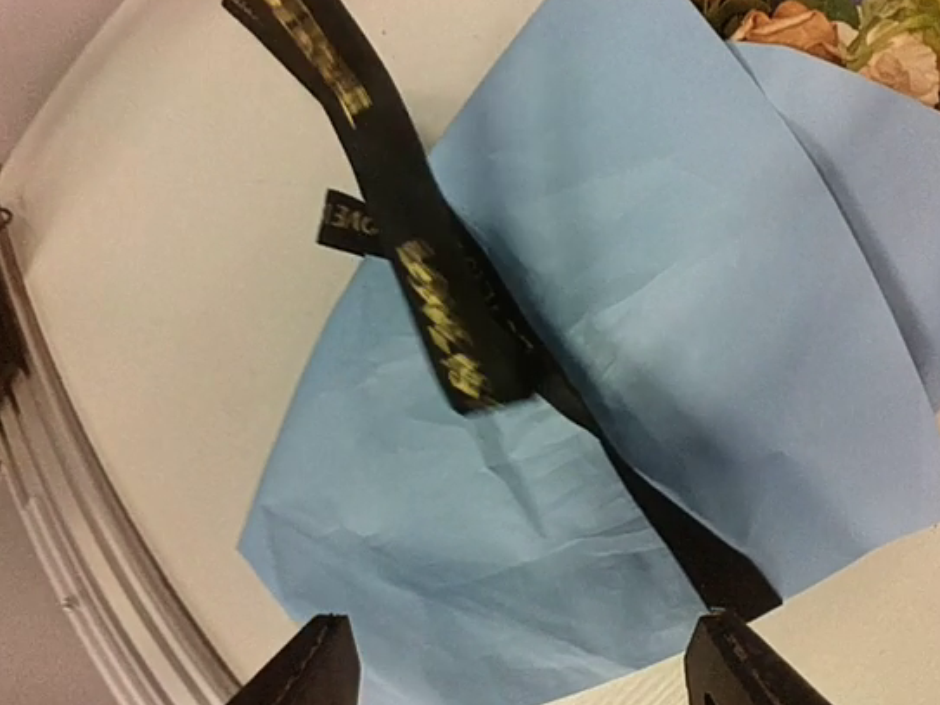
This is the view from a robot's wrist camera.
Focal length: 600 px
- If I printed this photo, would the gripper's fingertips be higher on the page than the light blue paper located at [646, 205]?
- No.
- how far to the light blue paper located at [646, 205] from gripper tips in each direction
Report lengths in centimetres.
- Measured from the fingertips in the gripper frame, the light blue paper located at [646, 205] lies 4.4 cm right, 4.0 cm up and 14.8 cm forward.
